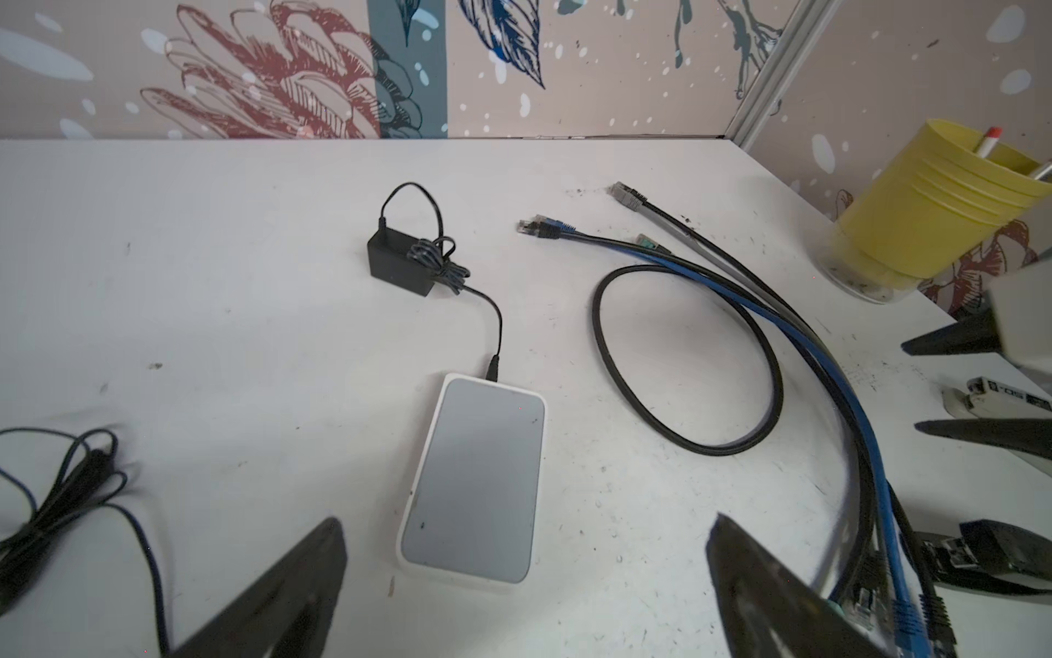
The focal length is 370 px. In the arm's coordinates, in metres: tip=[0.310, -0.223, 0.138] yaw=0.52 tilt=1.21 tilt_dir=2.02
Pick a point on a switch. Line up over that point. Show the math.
Switch: pixel (475, 478)
Going straight down, the gripper lands at: (469, 607)
Gap right in the picture ~ -0.004 m
Gap up in the picture ~ 0.052 m
Picture right, in the arm's axes = (cos(yaw), sin(yaw)) = (cos(0.52), sin(0.52)) = (0.868, 0.497)
Picture up, in the arm's axes = (-sin(yaw), cos(yaw)) = (-0.497, 0.868)
Move = gap right * picture right + gap up * picture up = -0.004 * (0.868, 0.497) + 0.052 * (-0.497, 0.868) = (-0.029, 0.043) m
Goal = tip + move = (0.310, -0.223) + (-0.029, 0.043) = (0.281, -0.180) m
Length of the move = sqrt((-0.029)**2 + 0.043**2) = 0.052 m
Lined up before moving (within 0.02 m)? 0.052 >= 0.02, so no
